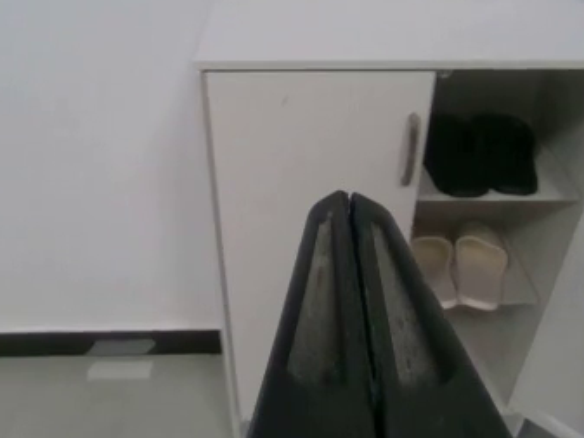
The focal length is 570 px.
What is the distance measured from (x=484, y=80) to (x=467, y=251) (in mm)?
261

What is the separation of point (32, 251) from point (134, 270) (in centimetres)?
17.5

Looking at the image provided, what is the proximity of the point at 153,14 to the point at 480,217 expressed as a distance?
0.604m

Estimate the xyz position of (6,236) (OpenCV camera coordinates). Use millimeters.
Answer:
(-485, 30, 968)

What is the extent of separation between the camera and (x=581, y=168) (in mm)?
706

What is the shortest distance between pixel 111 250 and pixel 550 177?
2.341 feet

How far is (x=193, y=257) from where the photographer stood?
3.330 ft

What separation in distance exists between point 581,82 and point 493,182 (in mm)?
170

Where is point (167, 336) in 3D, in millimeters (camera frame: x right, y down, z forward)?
(-247, 234, 1121)

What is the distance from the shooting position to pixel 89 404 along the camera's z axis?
3.443ft

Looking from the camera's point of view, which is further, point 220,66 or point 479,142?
point 479,142

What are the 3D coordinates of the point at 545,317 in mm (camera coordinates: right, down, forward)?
(360, 141, 793)

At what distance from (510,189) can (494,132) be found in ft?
0.322

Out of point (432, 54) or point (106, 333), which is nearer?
point (432, 54)

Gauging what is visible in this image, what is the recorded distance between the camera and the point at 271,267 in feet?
2.345

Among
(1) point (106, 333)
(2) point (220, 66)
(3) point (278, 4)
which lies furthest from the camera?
(1) point (106, 333)

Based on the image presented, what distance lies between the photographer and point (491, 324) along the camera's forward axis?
1.010 meters

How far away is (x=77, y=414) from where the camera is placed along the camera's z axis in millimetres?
1033

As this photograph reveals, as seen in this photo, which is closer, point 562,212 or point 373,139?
point 373,139

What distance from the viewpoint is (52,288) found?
1044 millimetres

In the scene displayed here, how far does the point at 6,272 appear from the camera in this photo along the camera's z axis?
1.015 meters

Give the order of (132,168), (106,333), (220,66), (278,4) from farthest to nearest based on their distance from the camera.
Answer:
(106,333) → (132,168) → (278,4) → (220,66)

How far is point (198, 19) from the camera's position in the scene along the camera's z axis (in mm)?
773
